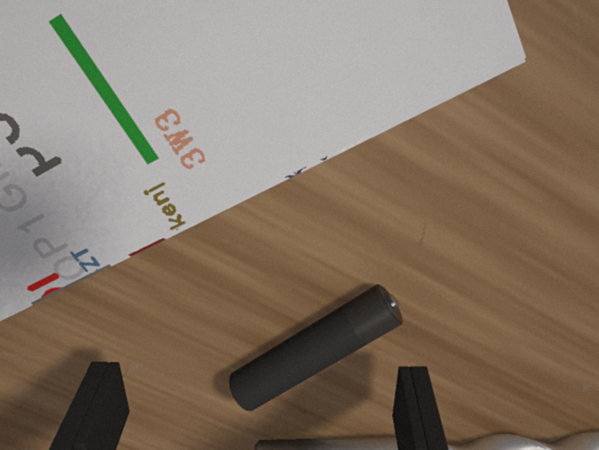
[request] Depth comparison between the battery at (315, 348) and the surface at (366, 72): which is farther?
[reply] battery at (315, 348)
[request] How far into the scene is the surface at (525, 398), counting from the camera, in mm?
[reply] 142
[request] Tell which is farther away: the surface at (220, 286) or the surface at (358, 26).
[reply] surface at (220, 286)
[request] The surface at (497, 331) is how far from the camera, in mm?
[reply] 133
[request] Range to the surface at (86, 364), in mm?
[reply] 138
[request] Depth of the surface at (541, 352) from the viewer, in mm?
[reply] 135
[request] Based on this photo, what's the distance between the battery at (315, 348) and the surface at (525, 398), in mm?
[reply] 61
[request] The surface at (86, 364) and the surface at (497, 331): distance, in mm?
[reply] 103
